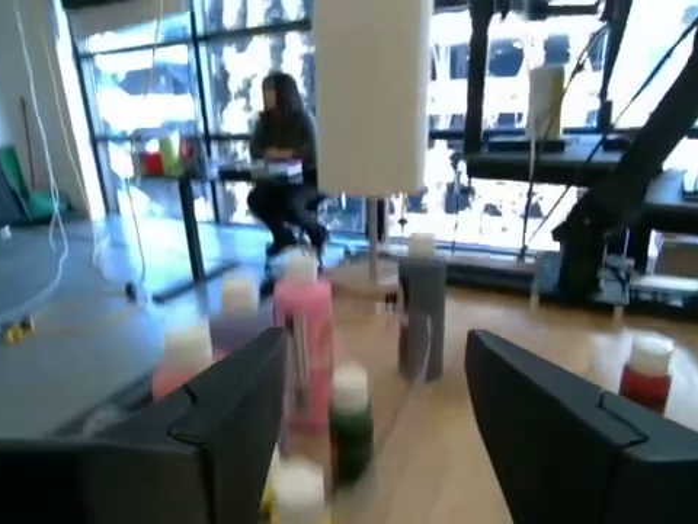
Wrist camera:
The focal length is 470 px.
Query: For this image, determine the depth of the point at <166, 309>. Give it in meters. Digits only.
Result: 2.72
Query: At what distance from the camera does the point at <16, 396> appear, in meters? Digits only.
Result: 1.91
Query: Range to the point at <99, 287>, in meters? Digits only.
Result: 3.05
